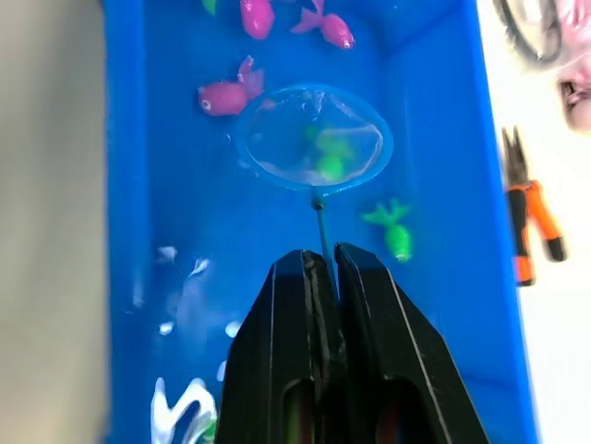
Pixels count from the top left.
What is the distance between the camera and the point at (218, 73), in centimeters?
approx. 18.9 cm
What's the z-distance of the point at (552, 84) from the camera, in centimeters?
approx. 37.7 cm
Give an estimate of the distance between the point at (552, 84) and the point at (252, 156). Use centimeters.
approx. 37.5 cm
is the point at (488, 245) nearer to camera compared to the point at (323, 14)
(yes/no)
yes
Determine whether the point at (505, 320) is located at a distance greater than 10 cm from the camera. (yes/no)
yes
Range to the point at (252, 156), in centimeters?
approx. 17.2 cm
